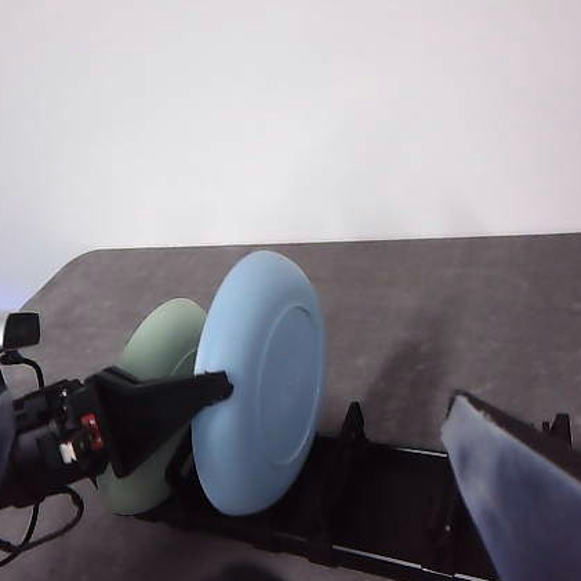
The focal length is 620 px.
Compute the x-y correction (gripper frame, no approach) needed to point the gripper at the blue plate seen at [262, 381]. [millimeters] 21 mm to the right, then 145 mm down
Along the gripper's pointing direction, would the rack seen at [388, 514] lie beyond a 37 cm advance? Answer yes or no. no
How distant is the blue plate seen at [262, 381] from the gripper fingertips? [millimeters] 297 mm
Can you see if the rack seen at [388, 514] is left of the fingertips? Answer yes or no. no
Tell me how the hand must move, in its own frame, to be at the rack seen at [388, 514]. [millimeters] 130 mm to the right, then 294 mm down, then 298 mm forward
